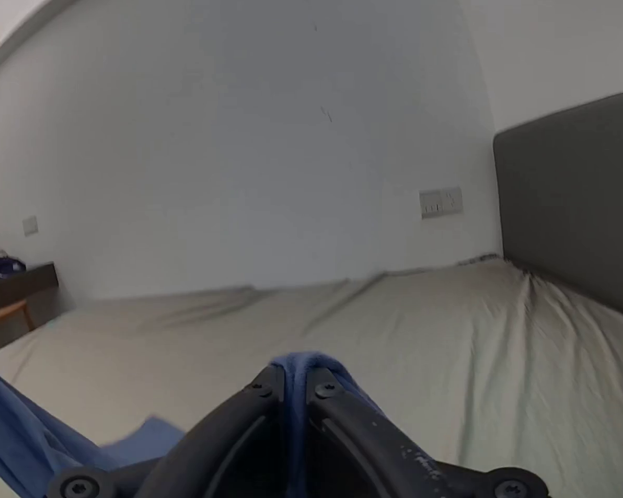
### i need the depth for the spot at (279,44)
roughly 100.6 centimeters

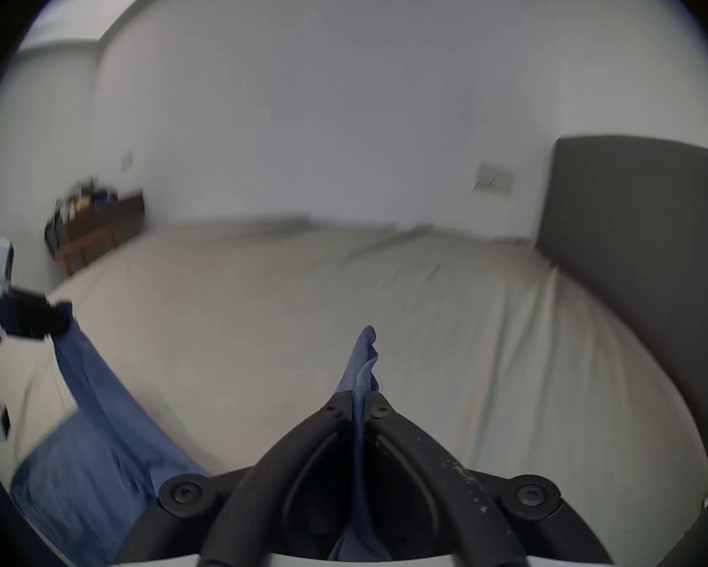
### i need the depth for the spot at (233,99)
roughly 84.0 centimeters

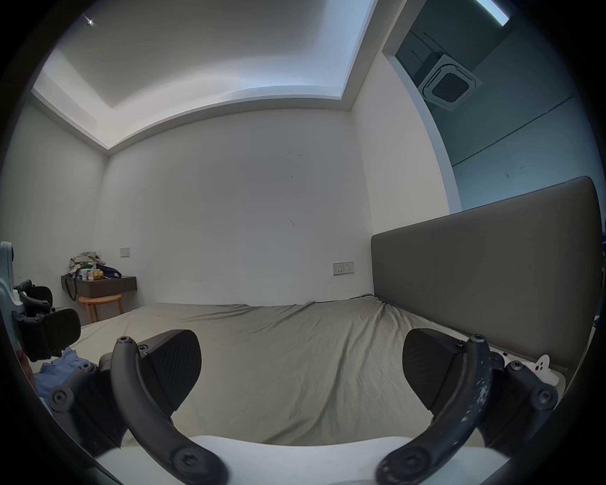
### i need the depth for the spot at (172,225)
roughly 133.7 centimeters

